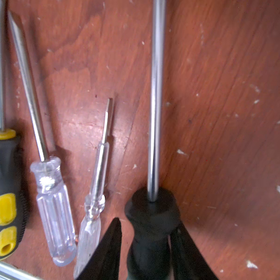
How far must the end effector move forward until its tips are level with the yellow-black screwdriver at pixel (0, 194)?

0.7 cm

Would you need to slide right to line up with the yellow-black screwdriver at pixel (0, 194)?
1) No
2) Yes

1

